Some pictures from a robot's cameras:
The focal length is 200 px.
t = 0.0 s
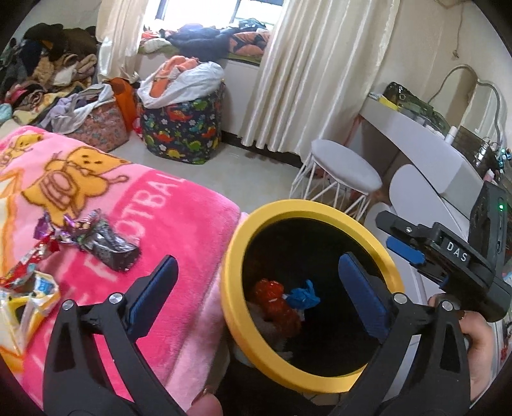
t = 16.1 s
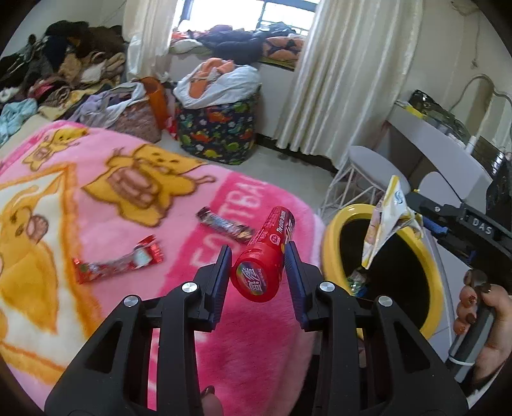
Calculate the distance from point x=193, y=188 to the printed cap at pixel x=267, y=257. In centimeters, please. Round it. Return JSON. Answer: {"estimate_cm": 22}
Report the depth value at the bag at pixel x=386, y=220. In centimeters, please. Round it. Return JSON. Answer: {"estimate_cm": 13}
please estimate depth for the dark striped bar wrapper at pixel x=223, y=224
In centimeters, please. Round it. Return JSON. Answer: {"estimate_cm": 25}
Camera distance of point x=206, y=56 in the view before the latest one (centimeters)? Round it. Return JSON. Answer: {"estimate_cm": 100}
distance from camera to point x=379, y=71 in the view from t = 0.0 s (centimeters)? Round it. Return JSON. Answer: {"estimate_cm": 88}
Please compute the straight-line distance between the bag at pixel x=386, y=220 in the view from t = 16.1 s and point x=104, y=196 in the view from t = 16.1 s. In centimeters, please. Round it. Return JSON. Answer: {"estimate_cm": 34}
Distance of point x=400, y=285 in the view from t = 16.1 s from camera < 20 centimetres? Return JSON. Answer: {"estimate": false}
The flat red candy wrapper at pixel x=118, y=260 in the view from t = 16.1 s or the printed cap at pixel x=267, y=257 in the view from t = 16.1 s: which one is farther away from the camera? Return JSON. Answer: {"estimate": "flat red candy wrapper"}
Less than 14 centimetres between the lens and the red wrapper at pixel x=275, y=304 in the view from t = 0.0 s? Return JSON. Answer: {"estimate": false}
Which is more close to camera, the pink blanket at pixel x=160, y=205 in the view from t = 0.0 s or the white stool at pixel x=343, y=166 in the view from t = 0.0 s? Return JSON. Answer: {"estimate": "pink blanket"}
